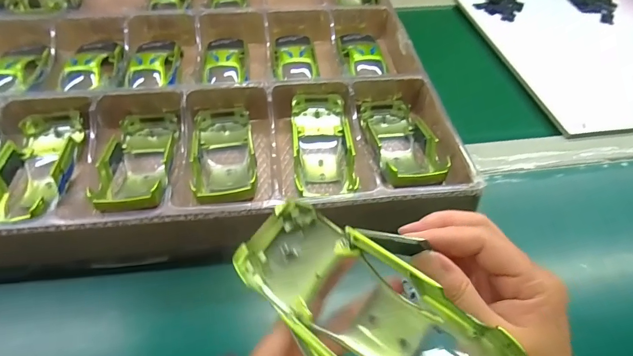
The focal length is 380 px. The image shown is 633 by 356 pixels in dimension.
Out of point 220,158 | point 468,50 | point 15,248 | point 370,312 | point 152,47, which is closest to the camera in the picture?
point 370,312

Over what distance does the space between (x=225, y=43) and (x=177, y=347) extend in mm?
371

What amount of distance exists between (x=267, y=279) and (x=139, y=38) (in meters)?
0.380

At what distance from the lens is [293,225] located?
214 millimetres

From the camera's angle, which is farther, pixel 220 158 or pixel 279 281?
pixel 220 158

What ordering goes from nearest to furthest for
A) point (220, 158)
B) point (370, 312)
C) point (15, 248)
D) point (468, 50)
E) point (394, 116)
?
point (370, 312), point (15, 248), point (220, 158), point (394, 116), point (468, 50)

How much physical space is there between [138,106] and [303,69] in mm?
177

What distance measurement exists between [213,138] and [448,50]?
379 mm

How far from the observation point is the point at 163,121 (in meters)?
0.384

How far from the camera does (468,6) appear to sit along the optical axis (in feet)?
1.882

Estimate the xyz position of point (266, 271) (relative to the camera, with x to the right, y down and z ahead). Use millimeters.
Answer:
(-28, 51, 209)

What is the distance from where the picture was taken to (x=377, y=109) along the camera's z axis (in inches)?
16.01

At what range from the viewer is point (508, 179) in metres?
0.369

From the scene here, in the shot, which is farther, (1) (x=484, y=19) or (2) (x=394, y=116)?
(1) (x=484, y=19)

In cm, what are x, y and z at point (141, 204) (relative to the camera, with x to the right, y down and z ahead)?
(-13.2, 2.0, 28.5)

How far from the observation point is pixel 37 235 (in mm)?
264

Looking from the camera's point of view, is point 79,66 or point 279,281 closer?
point 279,281

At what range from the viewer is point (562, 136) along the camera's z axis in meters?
0.408

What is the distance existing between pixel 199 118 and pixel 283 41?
15.3 cm

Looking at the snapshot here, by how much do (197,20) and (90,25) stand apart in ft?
0.443

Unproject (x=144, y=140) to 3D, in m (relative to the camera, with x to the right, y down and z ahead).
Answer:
(-0.169, -0.037, 0.373)

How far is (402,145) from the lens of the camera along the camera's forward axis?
0.385 m

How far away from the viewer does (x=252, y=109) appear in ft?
1.306
